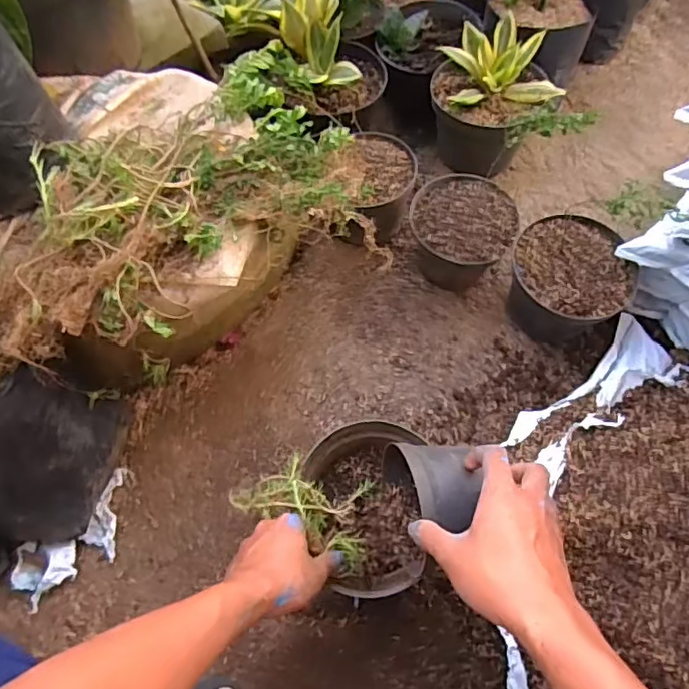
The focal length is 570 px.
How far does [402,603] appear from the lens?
2.200 ft

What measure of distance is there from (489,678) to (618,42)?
105.5cm

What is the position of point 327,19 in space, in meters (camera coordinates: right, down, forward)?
(-0.024, -0.468, 0.819)

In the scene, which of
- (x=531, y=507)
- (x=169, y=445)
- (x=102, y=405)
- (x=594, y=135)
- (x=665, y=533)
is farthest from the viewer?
(x=594, y=135)

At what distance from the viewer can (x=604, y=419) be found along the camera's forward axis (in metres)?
0.668

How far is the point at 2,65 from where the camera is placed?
0.535 m

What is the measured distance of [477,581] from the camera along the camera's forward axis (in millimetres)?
390

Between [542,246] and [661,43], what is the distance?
0.644 metres

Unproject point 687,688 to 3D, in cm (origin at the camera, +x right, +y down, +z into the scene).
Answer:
(31.0, 31.1, 51.5)

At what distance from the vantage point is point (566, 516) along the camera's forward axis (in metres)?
0.595

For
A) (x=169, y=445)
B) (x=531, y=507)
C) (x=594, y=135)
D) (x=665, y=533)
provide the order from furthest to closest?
(x=594, y=135)
(x=169, y=445)
(x=665, y=533)
(x=531, y=507)

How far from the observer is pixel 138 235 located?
55.8 centimetres

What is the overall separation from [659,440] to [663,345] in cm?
19.1

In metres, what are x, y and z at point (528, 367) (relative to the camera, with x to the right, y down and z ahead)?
(0.256, 0.031, 0.793)

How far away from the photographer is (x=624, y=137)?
3.145 ft

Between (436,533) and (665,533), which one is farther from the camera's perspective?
(665,533)

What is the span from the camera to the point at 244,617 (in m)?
0.421

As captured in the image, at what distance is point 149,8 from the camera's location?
0.863 metres

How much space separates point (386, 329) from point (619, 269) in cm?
31.3

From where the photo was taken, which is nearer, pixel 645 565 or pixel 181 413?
pixel 645 565

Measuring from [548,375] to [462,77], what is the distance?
0.464 m

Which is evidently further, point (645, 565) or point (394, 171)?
point (394, 171)
